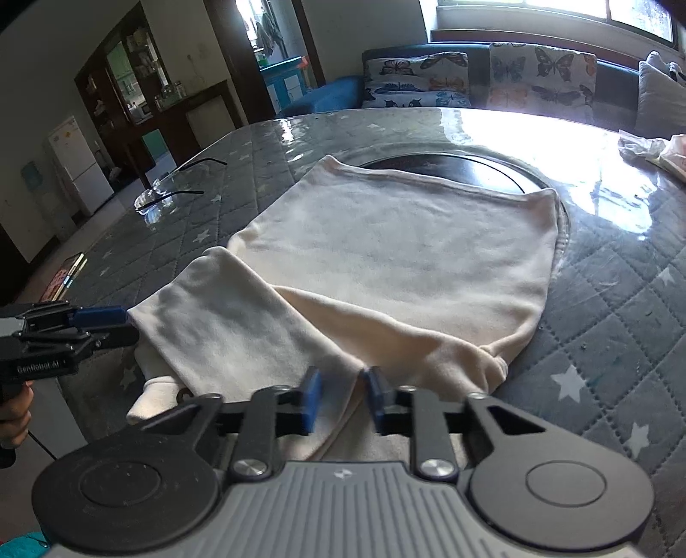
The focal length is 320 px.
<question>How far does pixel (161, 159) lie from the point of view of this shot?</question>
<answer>359.2 cm.</answer>
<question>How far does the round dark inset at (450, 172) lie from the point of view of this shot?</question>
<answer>32.8 cm.</answer>
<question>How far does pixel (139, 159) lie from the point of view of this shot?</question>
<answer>315.9 cm.</answer>
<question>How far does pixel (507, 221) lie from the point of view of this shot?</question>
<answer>24.7 cm.</answer>
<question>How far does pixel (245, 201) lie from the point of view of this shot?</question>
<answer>39.0 cm.</answer>
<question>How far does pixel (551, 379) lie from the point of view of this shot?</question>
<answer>15.0 cm.</answer>
